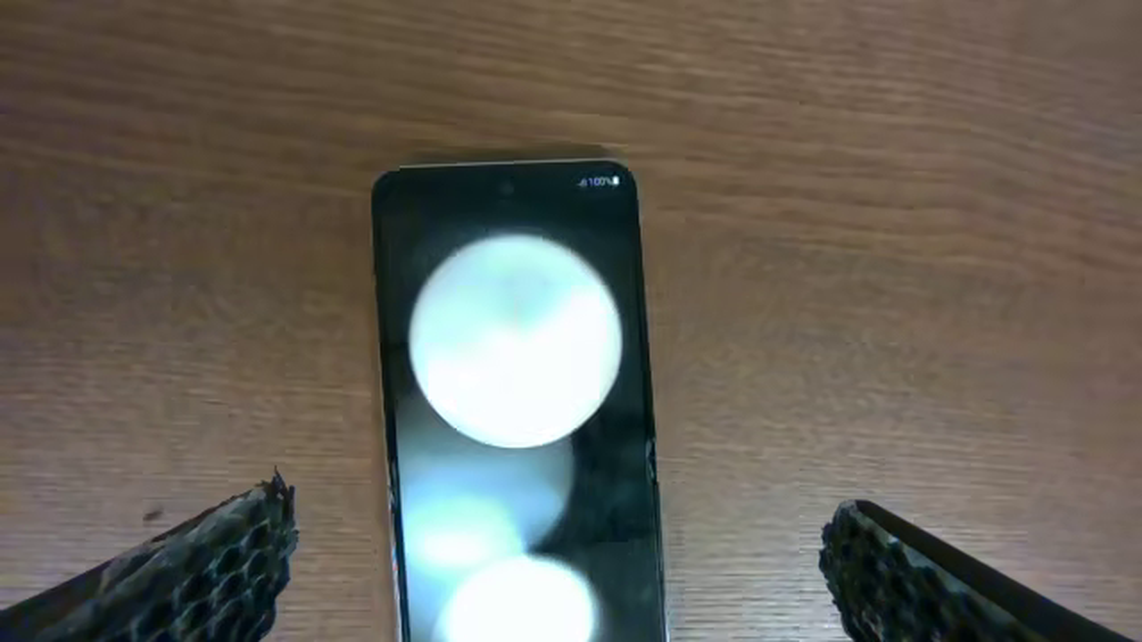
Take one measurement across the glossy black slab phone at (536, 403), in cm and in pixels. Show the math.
Real size ≈ 7.3 cm
Edges: (384, 413), (651, 396)
Size in the image = √((651 − 384)² + (413 − 396)²) = 268 px
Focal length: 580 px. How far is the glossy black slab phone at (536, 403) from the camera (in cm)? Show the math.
Depth = focal length × real size ÷ size in the image = 580 × 7.3 ÷ 268 = 15.8 cm
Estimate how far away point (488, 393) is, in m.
0.157
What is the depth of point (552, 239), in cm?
16.1
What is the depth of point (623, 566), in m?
0.160
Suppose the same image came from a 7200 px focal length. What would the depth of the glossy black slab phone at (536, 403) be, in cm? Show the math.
Depth = focal length × real size ÷ size in the image = 7200 × 7.3 ÷ 268 = 196.1 cm
